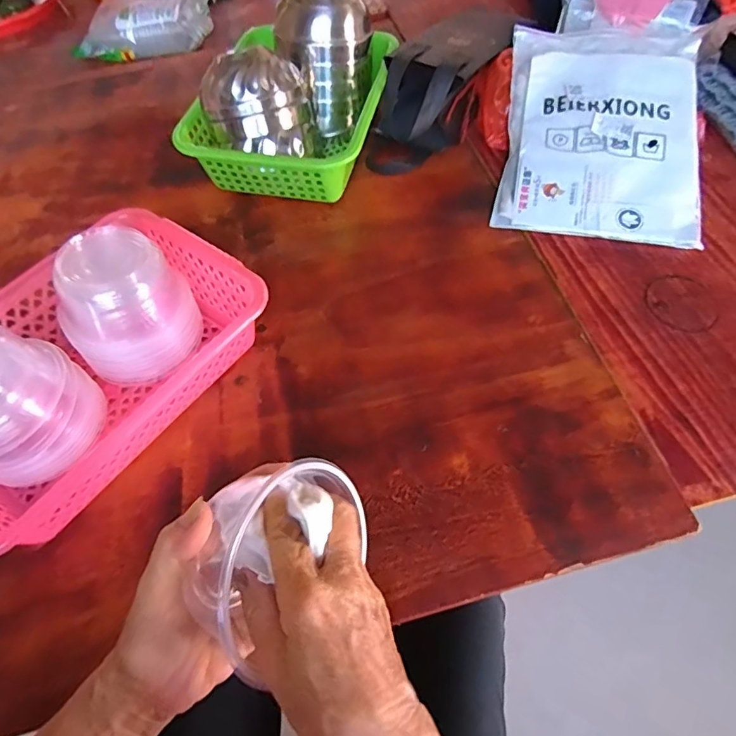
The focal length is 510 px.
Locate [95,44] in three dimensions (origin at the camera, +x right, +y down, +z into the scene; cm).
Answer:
(-46.2, -54.8, 85.7)

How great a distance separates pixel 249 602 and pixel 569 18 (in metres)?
0.82

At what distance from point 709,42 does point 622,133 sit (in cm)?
28.1

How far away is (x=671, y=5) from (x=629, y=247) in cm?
39.0

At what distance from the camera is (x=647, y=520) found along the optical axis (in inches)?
15.91

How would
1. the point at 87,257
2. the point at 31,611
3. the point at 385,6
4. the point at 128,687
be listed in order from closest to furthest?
the point at 128,687, the point at 31,611, the point at 87,257, the point at 385,6

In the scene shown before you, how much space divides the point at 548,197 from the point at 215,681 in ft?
1.85

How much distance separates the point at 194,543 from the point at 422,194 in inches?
19.81

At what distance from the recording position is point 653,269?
1.792 ft

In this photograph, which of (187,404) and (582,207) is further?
(582,207)

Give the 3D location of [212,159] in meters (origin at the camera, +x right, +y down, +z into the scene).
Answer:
(-0.178, -0.238, 0.579)

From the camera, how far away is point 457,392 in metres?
0.48

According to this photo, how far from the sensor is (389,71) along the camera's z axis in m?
0.62

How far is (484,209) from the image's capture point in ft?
1.97

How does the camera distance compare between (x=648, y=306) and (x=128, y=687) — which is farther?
(x=648, y=306)

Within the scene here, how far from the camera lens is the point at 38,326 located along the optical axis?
0.50 meters

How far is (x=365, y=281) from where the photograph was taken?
556 millimetres

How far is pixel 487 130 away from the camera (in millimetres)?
670

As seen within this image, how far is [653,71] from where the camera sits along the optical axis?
628 millimetres

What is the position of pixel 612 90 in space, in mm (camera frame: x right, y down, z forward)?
(301, -342, 622)

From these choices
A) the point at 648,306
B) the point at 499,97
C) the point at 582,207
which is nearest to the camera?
the point at 648,306

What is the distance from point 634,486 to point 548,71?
1.744 ft
